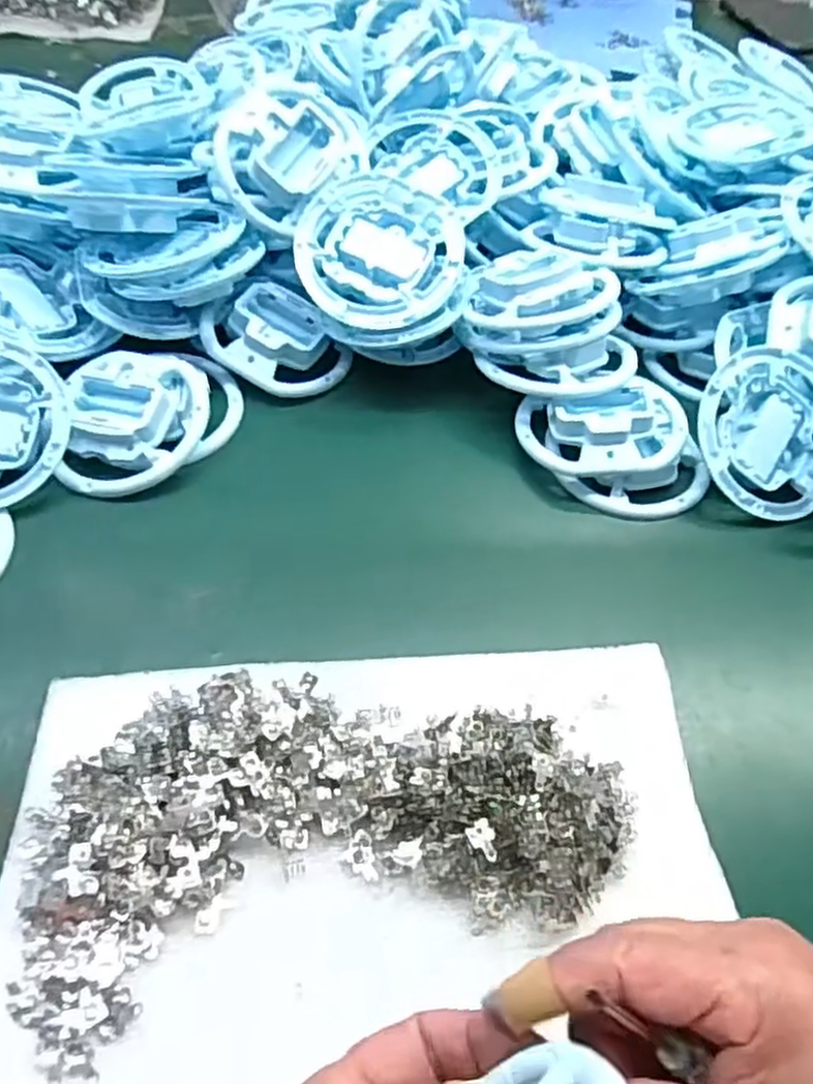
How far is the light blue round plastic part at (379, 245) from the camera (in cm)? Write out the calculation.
Edge pixels: (293, 256), (464, 256)
Real span ≈ 11.0 cm
Span in the image = 464 - 293 = 171 px
Focal length ≈ 760 px
Distance = focal length * real span / span in the image = 760 * 11.0 / 171 = 48.9 cm
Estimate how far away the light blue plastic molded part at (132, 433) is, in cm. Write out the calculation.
Edge pixels: (71, 425), (209, 425)
Real span ≈ 8.3 cm
Span in the image = 209 - 71 = 138 px
Distance = focal length * real span / span in the image = 760 * 8.3 / 138 = 45.7 cm
